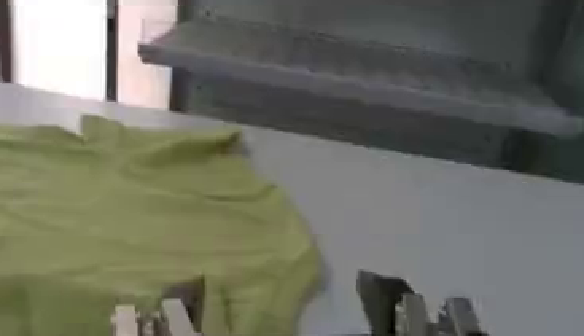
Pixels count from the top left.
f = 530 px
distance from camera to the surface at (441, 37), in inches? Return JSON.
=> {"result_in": 53.9}
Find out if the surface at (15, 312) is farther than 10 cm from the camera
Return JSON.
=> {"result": true}
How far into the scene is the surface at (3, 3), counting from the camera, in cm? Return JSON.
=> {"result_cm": 169.6}
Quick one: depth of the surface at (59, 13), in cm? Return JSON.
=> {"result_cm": 168.7}
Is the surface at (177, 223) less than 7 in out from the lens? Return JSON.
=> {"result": false}
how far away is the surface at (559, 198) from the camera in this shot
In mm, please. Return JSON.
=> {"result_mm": 505}
